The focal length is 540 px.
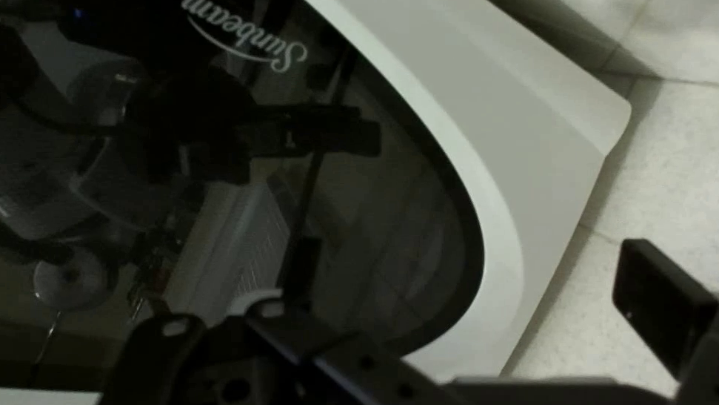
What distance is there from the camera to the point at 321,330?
106mm

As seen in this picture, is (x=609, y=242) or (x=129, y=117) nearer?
(x=129, y=117)

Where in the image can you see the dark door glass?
[332, 202]

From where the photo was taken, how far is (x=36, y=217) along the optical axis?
220 mm

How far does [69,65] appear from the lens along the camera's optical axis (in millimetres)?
212

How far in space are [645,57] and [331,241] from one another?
0.18 m

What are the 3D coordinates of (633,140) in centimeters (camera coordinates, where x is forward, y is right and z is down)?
(29.1, 14.8, -3.3)

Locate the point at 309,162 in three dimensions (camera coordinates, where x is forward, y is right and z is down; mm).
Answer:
(250, -23, -19)

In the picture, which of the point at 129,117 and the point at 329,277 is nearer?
the point at 129,117

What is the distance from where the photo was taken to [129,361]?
0.10 metres

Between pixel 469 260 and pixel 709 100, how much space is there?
0.462 ft

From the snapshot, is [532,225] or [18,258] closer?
[18,258]

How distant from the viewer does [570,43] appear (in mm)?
294

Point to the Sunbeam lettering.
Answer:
(243,34)

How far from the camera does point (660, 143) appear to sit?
28.1cm

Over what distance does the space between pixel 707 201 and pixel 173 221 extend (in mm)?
247

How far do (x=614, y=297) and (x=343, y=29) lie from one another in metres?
0.14

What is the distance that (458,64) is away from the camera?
242 mm

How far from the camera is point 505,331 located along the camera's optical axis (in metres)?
0.29
